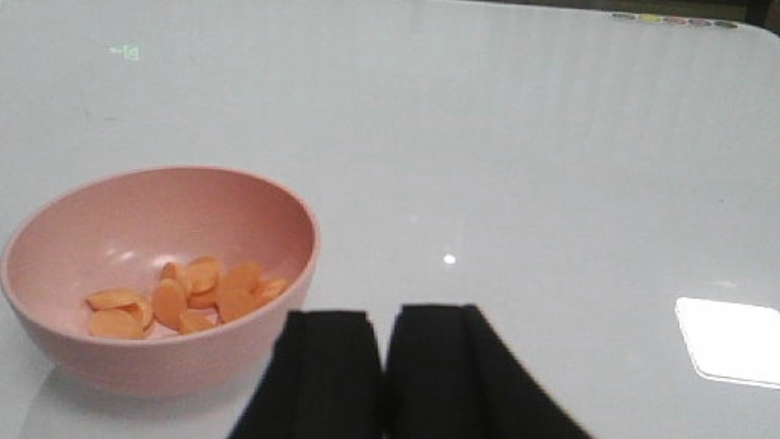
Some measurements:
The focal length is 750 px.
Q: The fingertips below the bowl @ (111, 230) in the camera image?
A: yes
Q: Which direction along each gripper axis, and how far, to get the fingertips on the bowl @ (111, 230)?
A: left by 13.2 cm / down by 9.5 cm / forward by 24.1 cm
